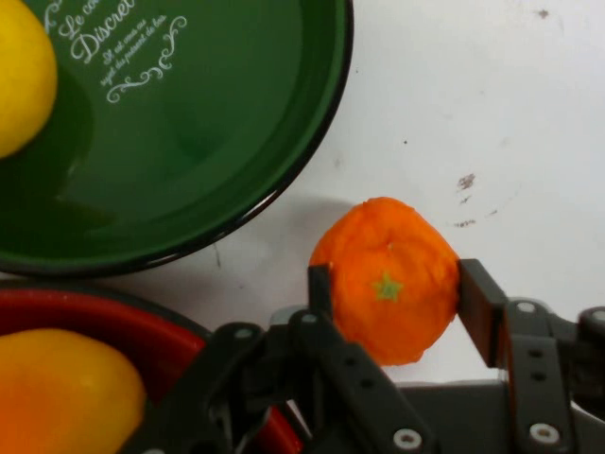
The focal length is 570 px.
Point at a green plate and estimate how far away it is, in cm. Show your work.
Pixel: (196, 104)
Edges: (36, 138), (321, 138)
Size in the image = 321 - 36 = 285 px
Physical size: about 12.3 cm
Depth = focal length * physical size / size in the image = 570 * 12.3 / 285 = 24.6 cm
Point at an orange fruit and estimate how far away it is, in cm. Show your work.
Pixel: (393, 267)
Edges: (333, 226), (440, 334)
Size in the image = sqrt((440 - 333)^2 + (334 - 226)^2) = 152 px
Physical size: about 5.4 cm
Depth = focal length * physical size / size in the image = 570 * 5.4 / 152 = 20.2 cm
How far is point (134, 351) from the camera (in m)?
0.214
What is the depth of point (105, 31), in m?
0.258
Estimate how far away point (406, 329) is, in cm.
19.0
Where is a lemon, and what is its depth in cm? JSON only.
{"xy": [28, 63], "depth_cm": 21.8}
